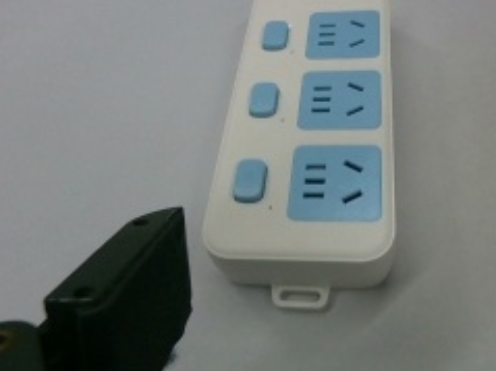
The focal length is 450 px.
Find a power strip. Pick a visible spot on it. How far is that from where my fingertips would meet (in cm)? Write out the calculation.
Where the fingertips would meet: at (356, 231), depth ≈ 11.4 cm
Power strip: at (314, 127), depth ≈ 19.0 cm
Forward = object depth - fingertip depth = 19.0 - 11.4 = 7.6 cm
Right of the fingertips ≈ -1.1 cm
Down from the fingertips ≈ -3.9 cm
Distance = √(forward² + right² + down²) = √(7.6² + (-1.1)² + (-3.9)²) = 8.6 cm
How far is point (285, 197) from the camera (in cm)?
17.5
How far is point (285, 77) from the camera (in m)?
0.21
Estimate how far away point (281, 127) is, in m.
0.19
